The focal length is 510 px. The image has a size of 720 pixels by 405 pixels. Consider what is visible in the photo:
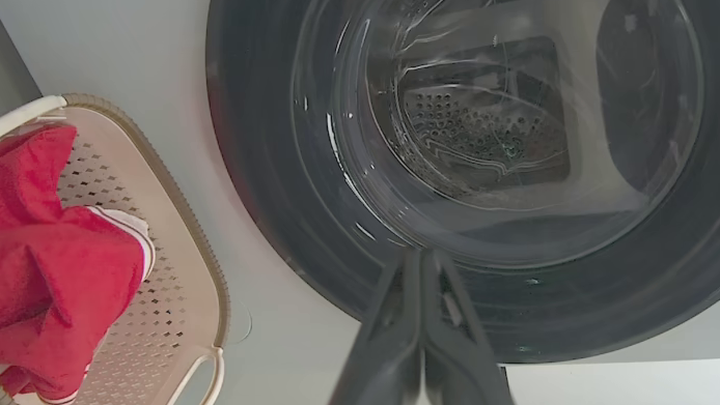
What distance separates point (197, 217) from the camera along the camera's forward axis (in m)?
0.482

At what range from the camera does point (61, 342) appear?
1.242 feet

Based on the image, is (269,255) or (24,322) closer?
(24,322)

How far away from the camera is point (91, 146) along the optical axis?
1.481ft

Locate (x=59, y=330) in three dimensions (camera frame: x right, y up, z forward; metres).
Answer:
(-0.214, -0.093, 0.378)

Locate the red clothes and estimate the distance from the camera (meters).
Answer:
(32,265), 0.369 meters

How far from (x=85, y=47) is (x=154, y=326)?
0.871 feet

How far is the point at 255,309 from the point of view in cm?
53.2

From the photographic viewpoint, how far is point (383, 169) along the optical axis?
0.475 meters

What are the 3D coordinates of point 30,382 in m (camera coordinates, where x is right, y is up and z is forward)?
(-0.231, -0.128, 0.371)

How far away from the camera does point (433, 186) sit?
47.7 centimetres

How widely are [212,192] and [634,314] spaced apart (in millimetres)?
385

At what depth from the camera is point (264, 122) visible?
0.411 metres

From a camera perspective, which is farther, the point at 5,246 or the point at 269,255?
the point at 269,255

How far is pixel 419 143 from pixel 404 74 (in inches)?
2.55

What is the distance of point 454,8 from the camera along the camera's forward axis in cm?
40.2

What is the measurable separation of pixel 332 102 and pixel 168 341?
286mm
